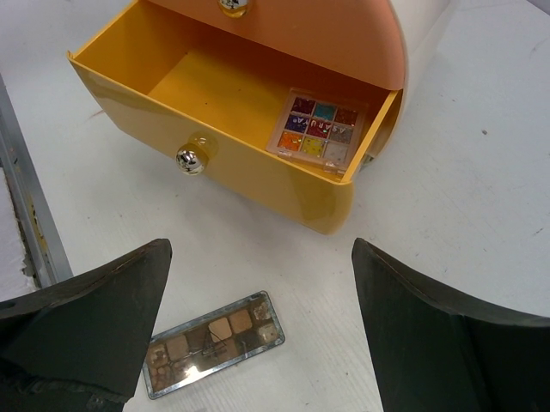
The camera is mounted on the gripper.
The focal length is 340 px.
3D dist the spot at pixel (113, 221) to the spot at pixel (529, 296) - 435 mm
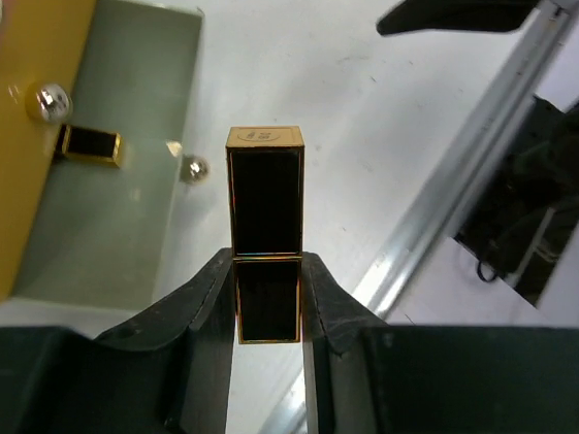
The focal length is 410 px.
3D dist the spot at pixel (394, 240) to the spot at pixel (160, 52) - 256 mm
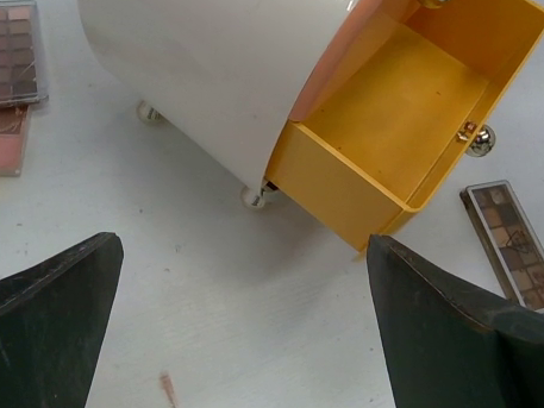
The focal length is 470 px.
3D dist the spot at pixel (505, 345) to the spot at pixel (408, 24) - 384 mm
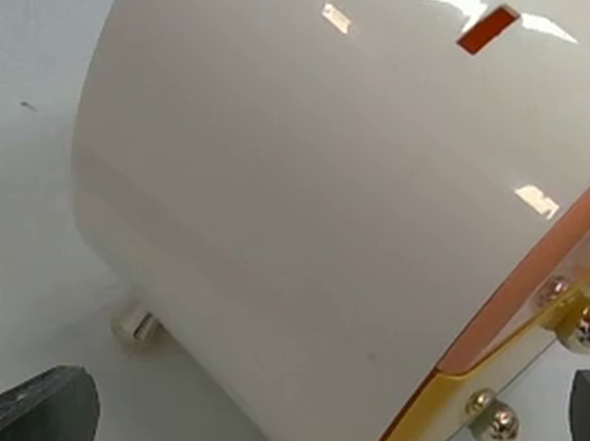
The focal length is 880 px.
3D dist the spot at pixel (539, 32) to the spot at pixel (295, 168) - 83 mm
